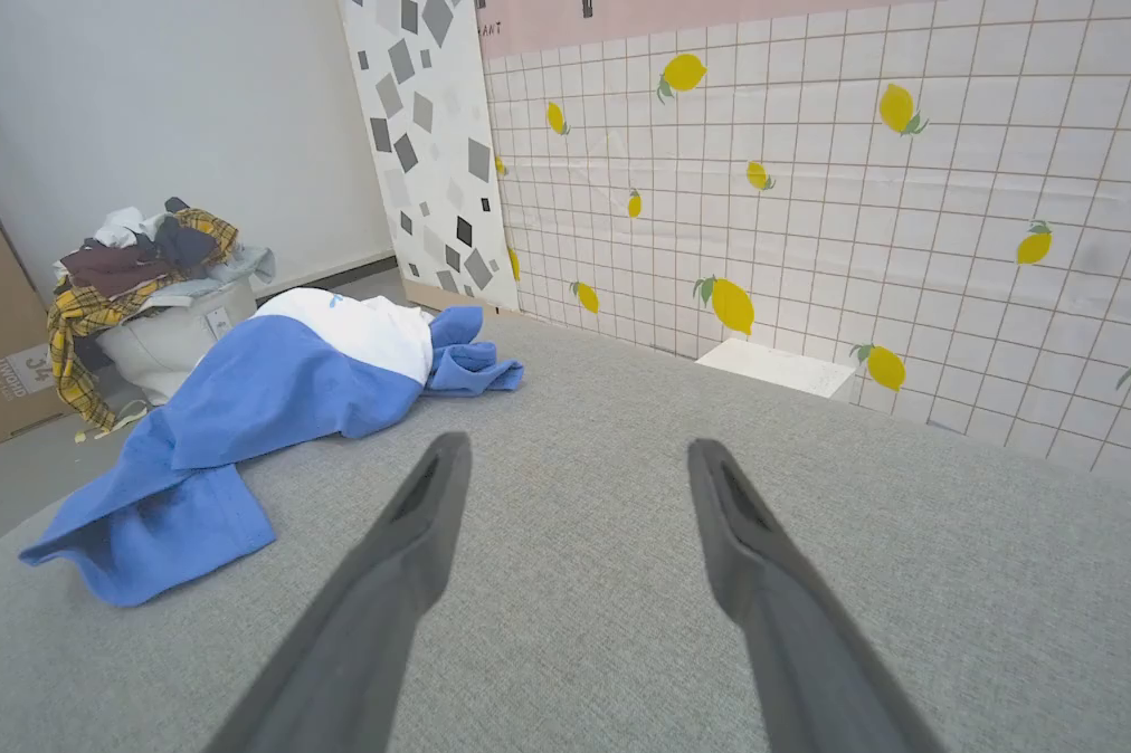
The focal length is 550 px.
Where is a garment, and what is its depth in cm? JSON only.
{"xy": [316, 372], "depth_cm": 38.2}
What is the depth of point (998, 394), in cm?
72.6
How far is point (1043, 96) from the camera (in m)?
0.576
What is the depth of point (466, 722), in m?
0.203
